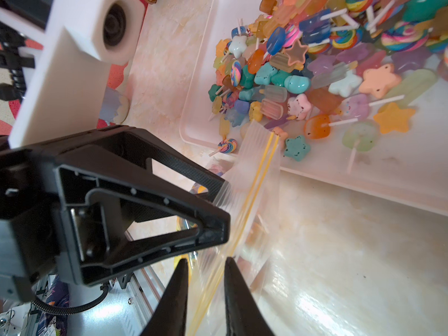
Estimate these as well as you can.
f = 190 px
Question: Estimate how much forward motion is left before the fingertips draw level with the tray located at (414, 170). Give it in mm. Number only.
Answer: 54

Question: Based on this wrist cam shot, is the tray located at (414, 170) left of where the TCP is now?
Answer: no

